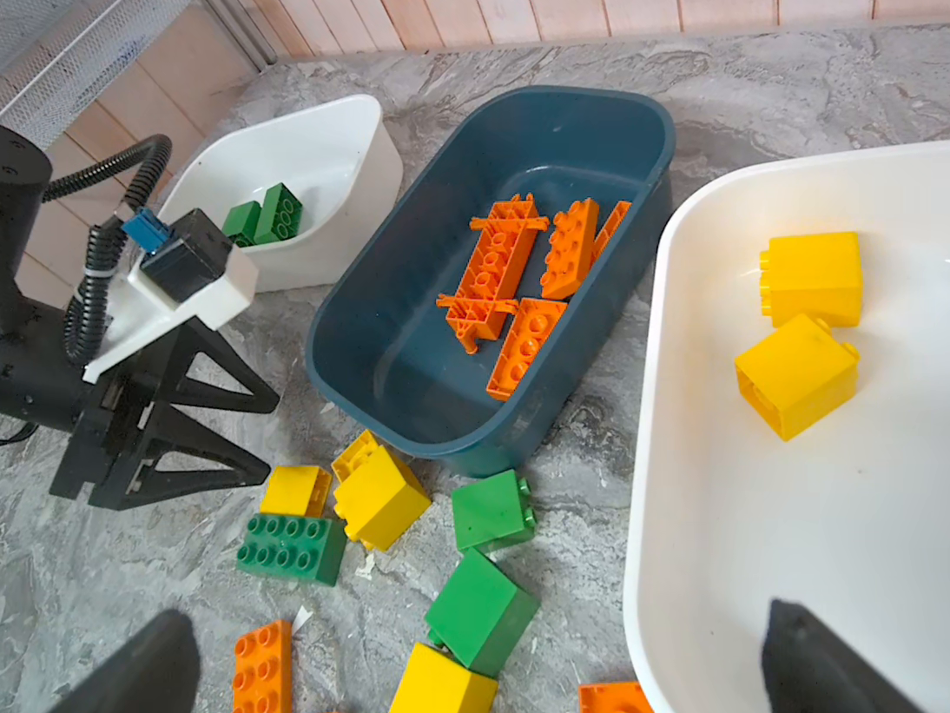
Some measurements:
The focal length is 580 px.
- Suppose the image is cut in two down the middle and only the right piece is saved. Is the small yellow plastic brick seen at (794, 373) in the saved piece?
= yes
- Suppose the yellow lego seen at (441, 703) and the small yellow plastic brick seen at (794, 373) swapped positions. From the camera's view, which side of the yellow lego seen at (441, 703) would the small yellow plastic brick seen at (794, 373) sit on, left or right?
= left
